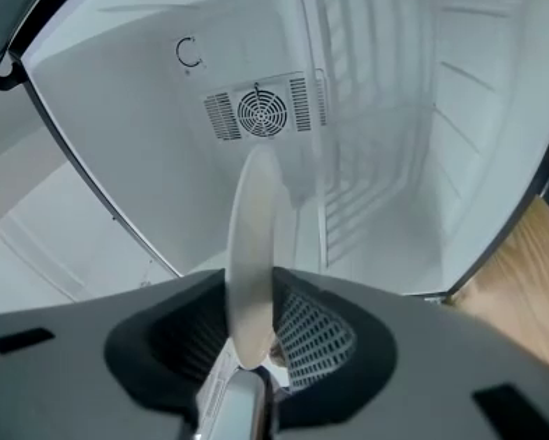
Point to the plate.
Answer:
(254,220)

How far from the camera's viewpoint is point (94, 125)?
0.541 ft

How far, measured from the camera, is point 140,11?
0.103 meters

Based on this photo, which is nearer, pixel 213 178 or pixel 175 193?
pixel 175 193

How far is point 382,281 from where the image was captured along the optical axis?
0.930 feet

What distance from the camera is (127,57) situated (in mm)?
179

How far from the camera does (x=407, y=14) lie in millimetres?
163

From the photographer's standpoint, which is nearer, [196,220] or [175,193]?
[175,193]

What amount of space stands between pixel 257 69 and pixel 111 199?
0.262 m

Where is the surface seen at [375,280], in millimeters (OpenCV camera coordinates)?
(138, 86, 287)

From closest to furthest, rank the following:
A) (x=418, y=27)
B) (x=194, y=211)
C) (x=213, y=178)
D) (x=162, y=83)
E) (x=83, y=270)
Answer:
(x=418, y=27), (x=162, y=83), (x=194, y=211), (x=213, y=178), (x=83, y=270)

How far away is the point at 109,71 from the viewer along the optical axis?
163 mm

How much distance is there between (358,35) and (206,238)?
15.66 inches

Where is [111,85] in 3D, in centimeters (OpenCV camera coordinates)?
(-19.3, -14.9, 17.1)

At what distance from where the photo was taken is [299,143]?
13.33 inches

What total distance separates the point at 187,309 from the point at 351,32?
1.055ft

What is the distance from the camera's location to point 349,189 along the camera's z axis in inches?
15.43

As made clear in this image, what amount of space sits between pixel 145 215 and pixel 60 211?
2559mm
